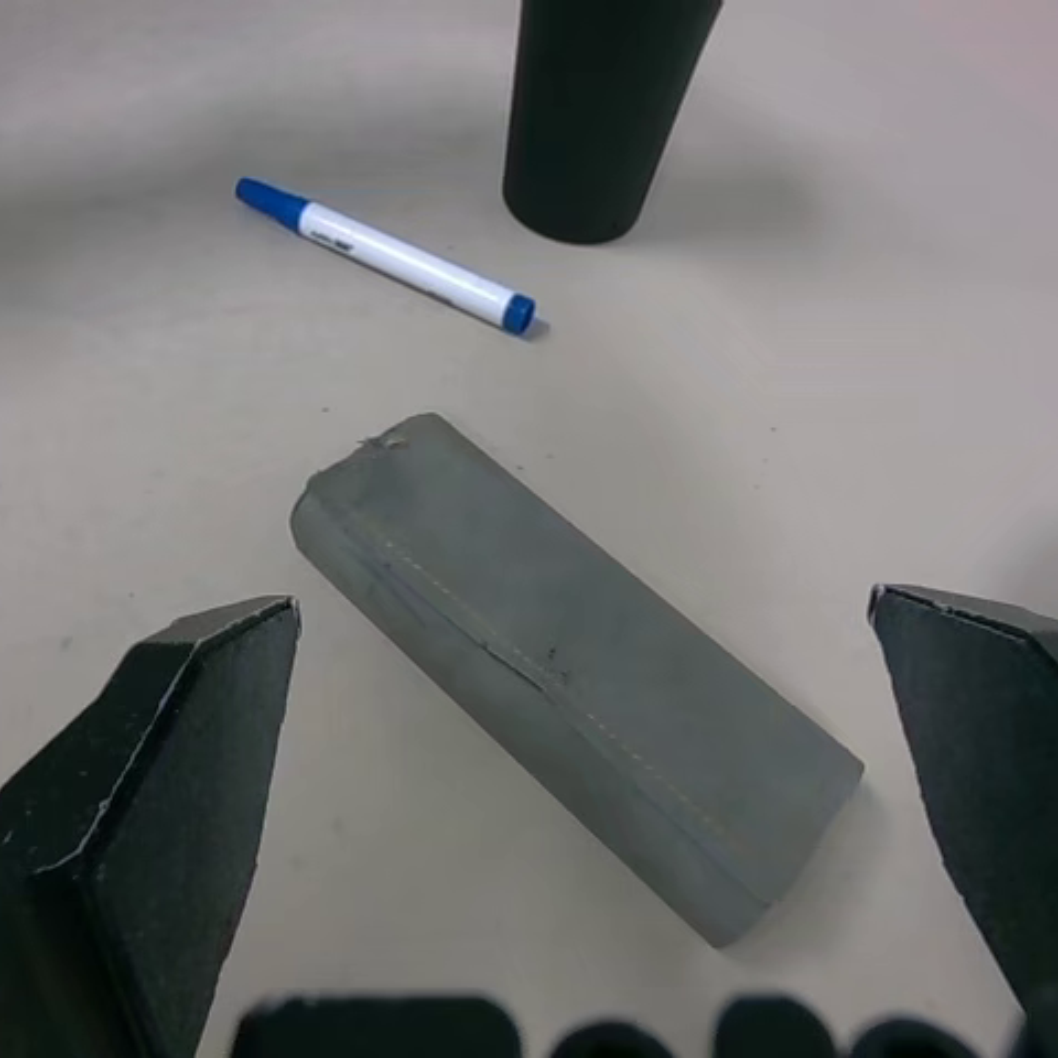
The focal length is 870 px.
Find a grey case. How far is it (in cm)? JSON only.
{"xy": [713, 787], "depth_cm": 19.8}
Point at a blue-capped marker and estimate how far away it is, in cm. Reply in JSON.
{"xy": [307, 219], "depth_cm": 31.8}
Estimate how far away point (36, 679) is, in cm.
21.8
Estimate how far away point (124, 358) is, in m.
0.282
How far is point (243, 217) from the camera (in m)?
0.327
